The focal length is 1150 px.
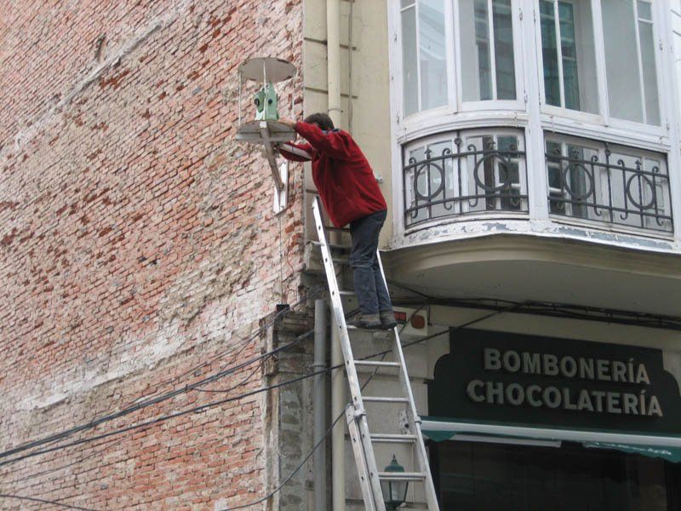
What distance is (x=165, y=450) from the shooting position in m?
10.2

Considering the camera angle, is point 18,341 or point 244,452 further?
point 18,341

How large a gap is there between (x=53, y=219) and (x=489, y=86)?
19.0 feet

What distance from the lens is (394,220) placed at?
9453 mm

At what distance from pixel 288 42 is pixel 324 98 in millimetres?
727

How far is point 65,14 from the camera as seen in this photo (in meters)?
13.9

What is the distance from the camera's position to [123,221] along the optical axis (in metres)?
11.7

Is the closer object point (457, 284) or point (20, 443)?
point (457, 284)

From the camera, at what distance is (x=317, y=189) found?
936 cm

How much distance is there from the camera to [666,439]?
10070 millimetres

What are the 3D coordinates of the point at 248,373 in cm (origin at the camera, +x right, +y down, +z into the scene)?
(-76, 97, 946)

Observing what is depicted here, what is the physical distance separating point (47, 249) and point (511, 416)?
5940 mm

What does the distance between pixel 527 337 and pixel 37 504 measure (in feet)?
18.0

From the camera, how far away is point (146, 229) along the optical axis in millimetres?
11297

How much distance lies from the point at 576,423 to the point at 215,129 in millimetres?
4233

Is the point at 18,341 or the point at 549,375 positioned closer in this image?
the point at 549,375

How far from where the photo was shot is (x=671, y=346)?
10578 millimetres

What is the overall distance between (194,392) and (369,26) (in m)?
3.55

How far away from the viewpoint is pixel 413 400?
8289 mm

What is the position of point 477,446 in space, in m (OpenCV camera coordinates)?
(1.18, 1.65, 9.91)

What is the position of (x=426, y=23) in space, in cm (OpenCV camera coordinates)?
(74, -200, 988)
